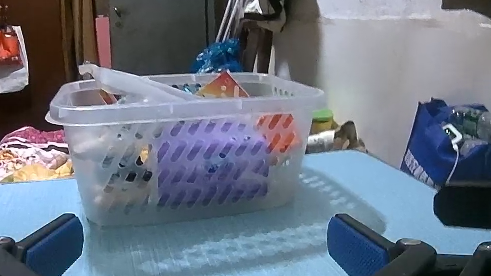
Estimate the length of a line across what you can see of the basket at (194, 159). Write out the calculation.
True size ≈ 24.1 cm
Edges: (71, 154), (305, 143)
Apparent size = √((305 - 71)² + (154 - 143)²) = 234 px
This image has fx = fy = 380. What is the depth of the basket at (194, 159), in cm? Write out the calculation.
Depth = focal length × true size / apparent size = 380 × 24.1 / 234 = 39.1 cm
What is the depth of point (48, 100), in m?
2.404
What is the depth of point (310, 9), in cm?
144.8
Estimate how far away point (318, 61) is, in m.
1.442
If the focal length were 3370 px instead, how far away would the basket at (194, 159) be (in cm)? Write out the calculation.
Depth = focal length × true size / apparent size = 3370 × 24.1 / 234 = 347.1 cm
